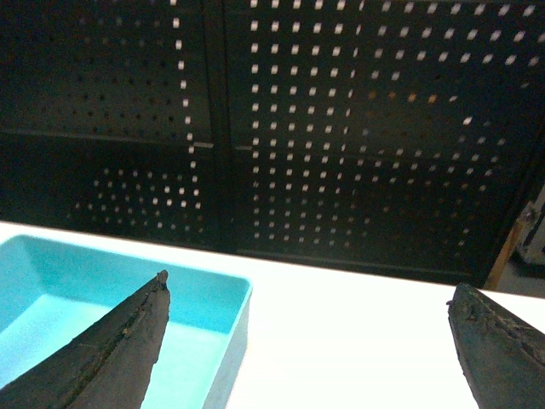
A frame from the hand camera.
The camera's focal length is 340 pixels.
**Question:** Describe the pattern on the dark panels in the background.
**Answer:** rows of small light dots

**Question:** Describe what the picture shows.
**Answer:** A turquoise open container sits on a white surface in front of dark panels covered with small light dots, with two black gripper fingers at the bottom of the view.

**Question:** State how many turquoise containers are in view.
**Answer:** one

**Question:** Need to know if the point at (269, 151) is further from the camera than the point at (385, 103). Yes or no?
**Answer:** yes

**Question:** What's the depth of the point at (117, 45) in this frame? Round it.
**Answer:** approx. 0.66 m

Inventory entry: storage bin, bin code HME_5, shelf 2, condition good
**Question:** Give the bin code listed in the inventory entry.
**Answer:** HME_5

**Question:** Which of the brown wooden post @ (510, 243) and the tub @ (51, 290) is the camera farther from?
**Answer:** the brown wooden post

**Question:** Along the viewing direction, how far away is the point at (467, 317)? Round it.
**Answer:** approx. 0.09 m

